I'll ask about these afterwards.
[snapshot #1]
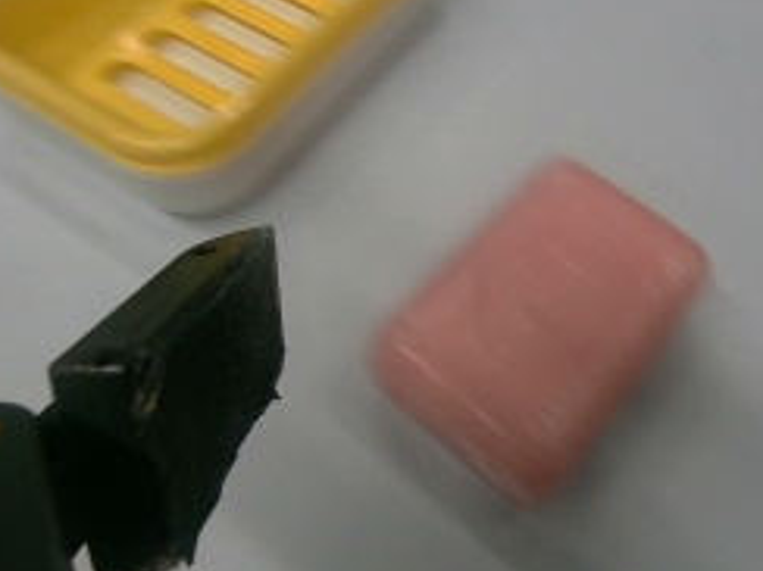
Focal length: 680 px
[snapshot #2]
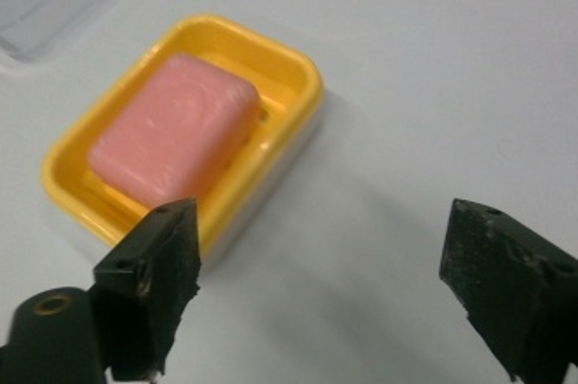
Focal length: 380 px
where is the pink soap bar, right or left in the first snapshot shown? right
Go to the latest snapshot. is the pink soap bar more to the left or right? left
